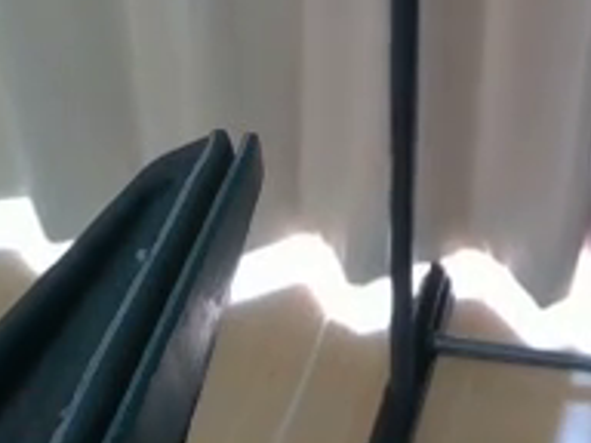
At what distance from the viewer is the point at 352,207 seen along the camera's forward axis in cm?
115.1

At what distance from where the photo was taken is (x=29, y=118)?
1.259 m

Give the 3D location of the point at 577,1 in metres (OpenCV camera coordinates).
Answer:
(0.270, -0.214, 0.935)

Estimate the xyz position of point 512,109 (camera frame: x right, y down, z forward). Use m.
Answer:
(0.225, -0.117, 1.024)

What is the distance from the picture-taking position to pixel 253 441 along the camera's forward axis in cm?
105.9

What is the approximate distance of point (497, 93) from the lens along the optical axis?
1015mm

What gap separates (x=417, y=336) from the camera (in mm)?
1086

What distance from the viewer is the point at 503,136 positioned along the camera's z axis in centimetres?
104.5

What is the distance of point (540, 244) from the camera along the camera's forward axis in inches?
44.11

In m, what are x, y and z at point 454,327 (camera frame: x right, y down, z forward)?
(0.182, 0.121, 1.137)

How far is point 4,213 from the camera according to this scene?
4.470 ft

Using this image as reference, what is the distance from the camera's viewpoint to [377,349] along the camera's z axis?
113.0cm
